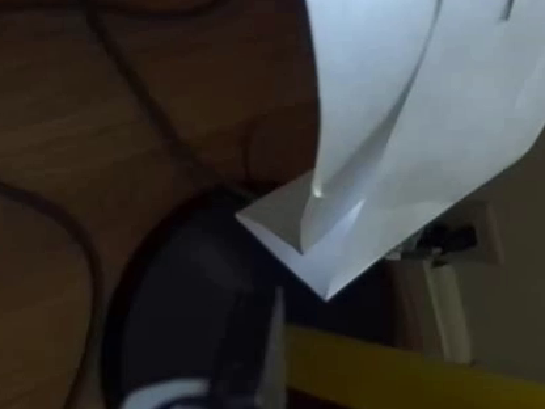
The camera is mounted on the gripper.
What's the distance to the white paper sheet near (x=463, y=7) from the camera position? A rough figure will do. Spell it out. -> Sixteen centimetres
Tell me how far it is between the white paper sheet near (x=463, y=7) and point (x=32, y=155). A rough figure will do. Spell it out. -> Seventy-three centimetres
Give me the depth of point (x=56, y=68). A rough figure will do. Spell it out. -> Eighty-six centimetres
Say the depth of point (x=446, y=67). A rough figure will do. Spell it out. -> Seventeen centimetres
